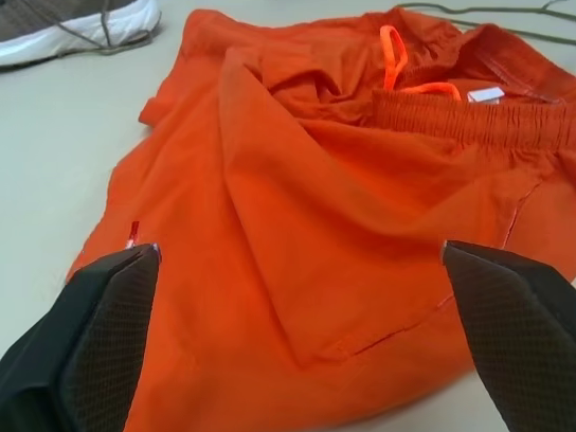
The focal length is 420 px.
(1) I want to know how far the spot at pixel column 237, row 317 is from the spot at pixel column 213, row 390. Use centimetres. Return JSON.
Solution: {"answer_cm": 2.8}
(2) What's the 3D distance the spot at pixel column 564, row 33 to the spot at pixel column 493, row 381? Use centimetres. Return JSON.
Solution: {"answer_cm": 45.6}
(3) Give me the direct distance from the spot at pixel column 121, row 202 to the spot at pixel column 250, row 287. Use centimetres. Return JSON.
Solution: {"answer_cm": 10.8}
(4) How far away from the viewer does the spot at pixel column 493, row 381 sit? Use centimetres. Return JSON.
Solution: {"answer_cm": 8.4}
